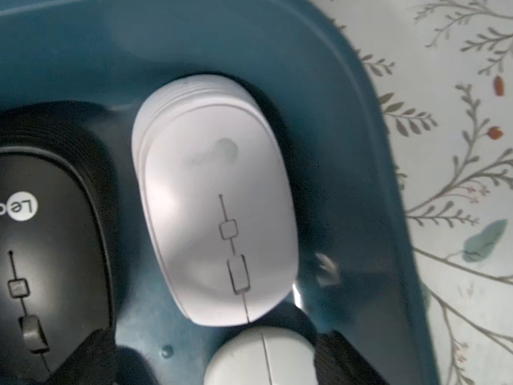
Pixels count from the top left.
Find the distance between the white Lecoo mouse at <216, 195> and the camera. Its depth is about 10.8 cm.
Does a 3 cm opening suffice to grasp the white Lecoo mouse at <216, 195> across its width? No.
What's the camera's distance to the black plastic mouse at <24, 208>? Approximately 10.6 cm.
